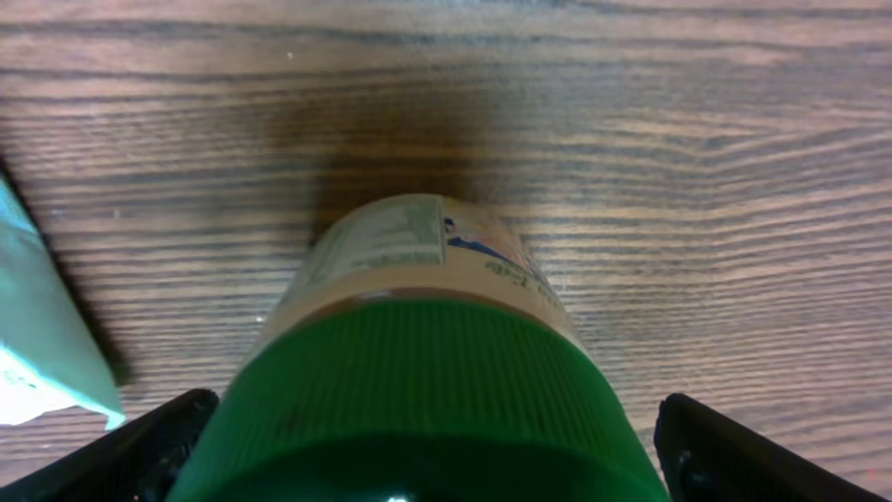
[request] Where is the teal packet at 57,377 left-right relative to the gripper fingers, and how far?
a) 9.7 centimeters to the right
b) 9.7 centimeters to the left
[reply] b
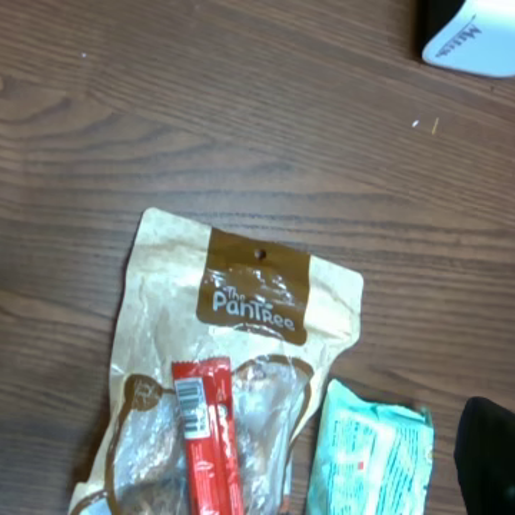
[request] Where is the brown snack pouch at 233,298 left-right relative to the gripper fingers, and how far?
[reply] 1.7 centimeters to the right.
